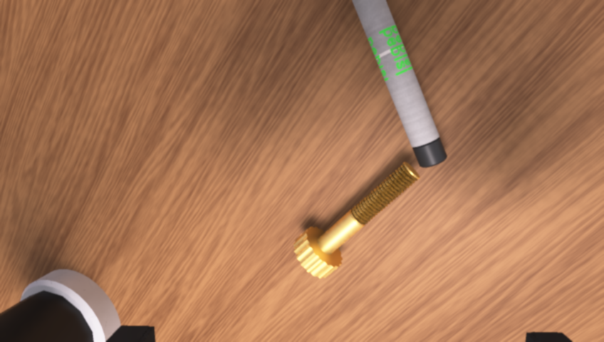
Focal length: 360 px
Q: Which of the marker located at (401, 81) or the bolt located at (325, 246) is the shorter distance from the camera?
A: marker
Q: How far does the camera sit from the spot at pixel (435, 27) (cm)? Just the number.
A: 18.2
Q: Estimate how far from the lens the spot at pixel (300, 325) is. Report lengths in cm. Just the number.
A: 25.4
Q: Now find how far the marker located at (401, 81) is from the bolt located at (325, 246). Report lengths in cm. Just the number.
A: 9.9
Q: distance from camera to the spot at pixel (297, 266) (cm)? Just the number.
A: 24.2
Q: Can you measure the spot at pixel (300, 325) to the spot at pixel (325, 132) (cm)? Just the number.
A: 13.7
